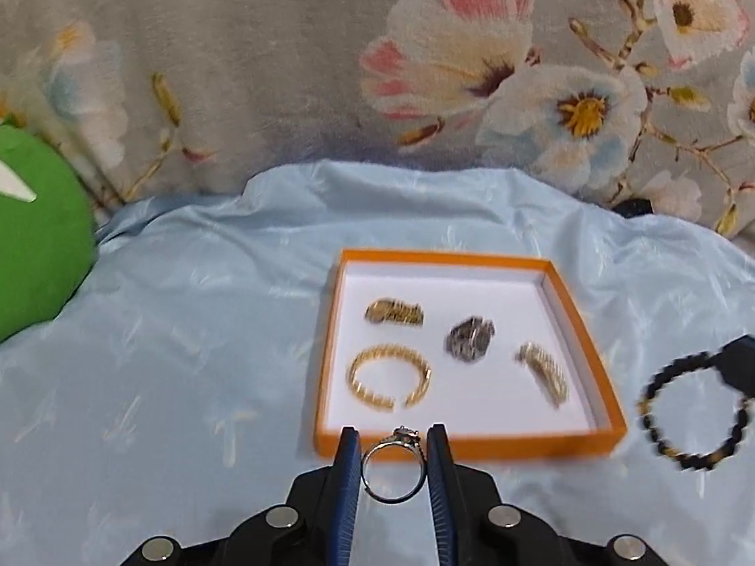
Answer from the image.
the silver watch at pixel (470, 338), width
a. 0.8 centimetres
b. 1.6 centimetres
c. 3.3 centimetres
c.
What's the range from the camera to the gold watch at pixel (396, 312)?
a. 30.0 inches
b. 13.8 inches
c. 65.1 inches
b.
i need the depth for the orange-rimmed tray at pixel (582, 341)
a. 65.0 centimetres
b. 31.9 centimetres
b.
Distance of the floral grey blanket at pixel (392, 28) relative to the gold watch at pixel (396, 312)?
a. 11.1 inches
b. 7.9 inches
a.
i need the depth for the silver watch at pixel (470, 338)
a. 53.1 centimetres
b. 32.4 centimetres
b.
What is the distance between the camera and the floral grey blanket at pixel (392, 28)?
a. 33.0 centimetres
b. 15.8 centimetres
a.
